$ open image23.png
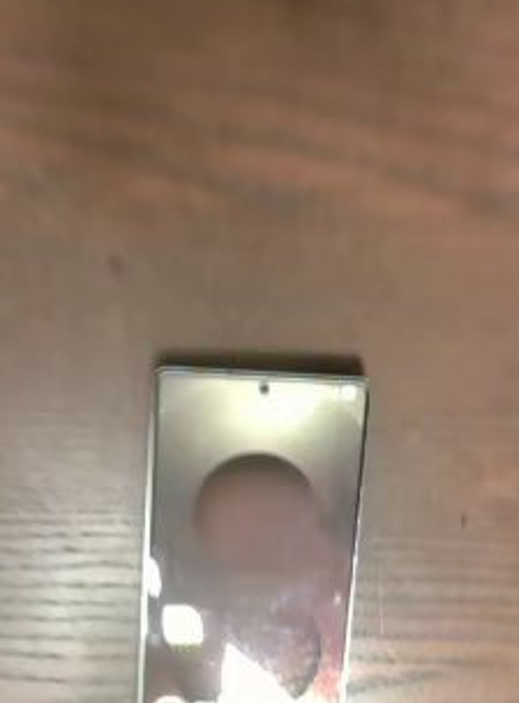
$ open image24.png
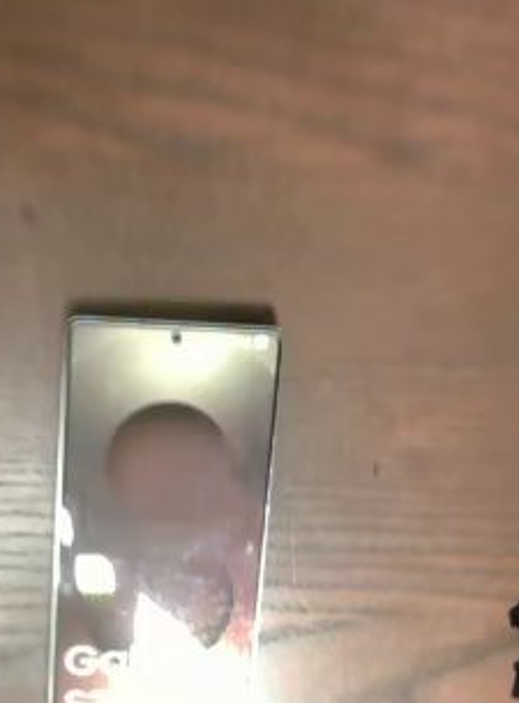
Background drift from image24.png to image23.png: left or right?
right
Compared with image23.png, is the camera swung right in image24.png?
yes
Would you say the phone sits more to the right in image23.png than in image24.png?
yes
